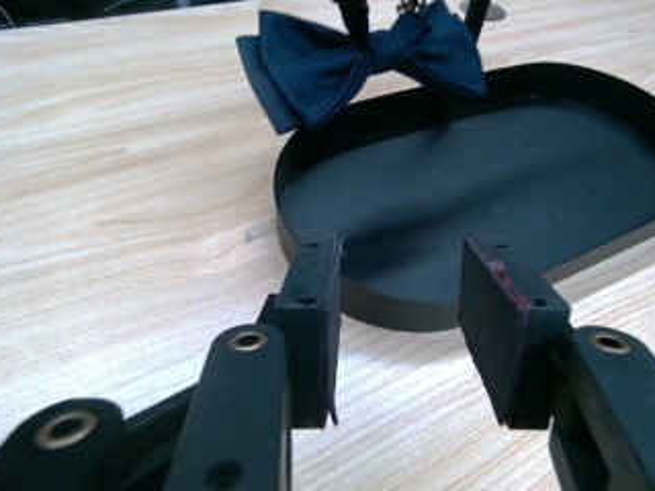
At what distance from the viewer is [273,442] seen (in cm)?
5.1

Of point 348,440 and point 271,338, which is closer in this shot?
point 271,338

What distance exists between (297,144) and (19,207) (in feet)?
0.517

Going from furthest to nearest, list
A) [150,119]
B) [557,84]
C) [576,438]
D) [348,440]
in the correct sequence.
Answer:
1. [557,84]
2. [150,119]
3. [348,440]
4. [576,438]

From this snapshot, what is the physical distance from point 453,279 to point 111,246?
7.23 inches

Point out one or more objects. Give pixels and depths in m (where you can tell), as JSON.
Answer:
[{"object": "black tray", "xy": [641, 113], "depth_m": 0.320}, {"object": "navy bow tie", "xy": [365, 62]}]

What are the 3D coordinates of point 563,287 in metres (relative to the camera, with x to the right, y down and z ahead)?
(0.133, 0.024, 0.240)

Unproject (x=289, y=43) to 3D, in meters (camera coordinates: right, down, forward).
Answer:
(-0.015, -0.084, 0.185)

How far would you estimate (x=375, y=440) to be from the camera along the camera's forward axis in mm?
187

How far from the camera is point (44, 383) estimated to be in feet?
0.646

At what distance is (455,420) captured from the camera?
193mm

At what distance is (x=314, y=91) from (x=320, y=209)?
9.4 centimetres

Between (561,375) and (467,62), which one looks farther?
(467,62)

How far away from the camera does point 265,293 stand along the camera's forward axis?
0.752 ft

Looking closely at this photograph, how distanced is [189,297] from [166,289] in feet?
0.042

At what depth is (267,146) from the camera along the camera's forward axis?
30.0 centimetres

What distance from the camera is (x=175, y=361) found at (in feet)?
0.674

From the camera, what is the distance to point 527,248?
254 millimetres
